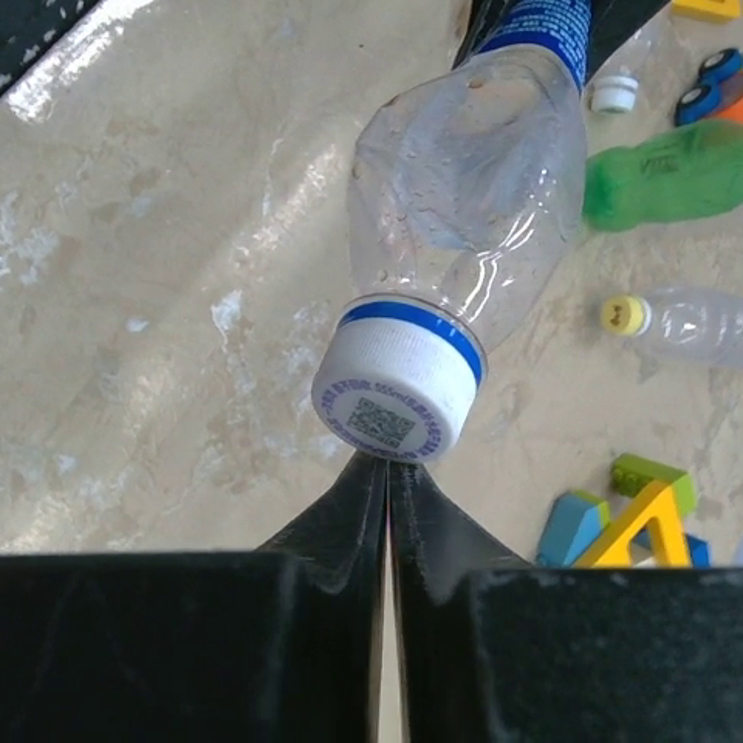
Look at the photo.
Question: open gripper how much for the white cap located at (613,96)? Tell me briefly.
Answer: The white cap located at (613,96): about 3.0 centimetres.

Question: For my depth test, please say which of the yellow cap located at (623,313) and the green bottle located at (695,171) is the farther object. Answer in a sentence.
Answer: The yellow cap is further away.

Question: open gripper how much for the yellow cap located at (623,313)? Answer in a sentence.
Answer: It's about 3.2 centimetres across.

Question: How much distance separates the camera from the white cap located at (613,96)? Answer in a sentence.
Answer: I'd estimate 44.5 centimetres.

